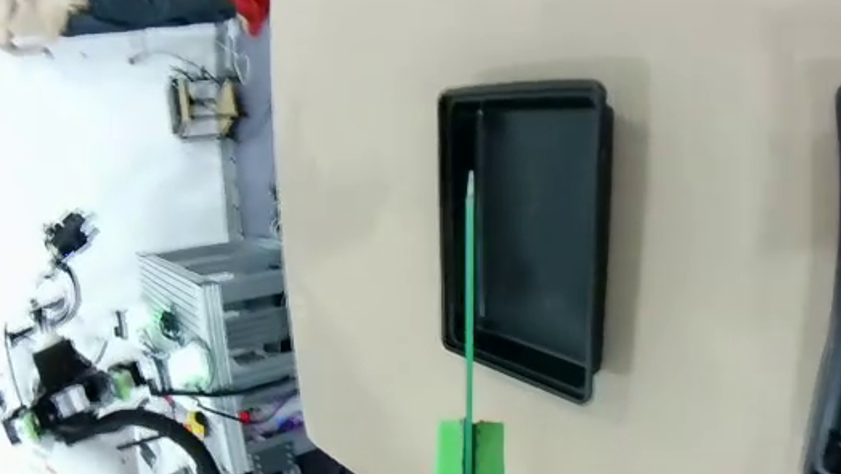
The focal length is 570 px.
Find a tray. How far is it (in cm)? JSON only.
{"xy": [533, 140], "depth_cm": 36.7}
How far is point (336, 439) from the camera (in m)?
0.669
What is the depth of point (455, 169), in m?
0.395
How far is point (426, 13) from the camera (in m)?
0.421
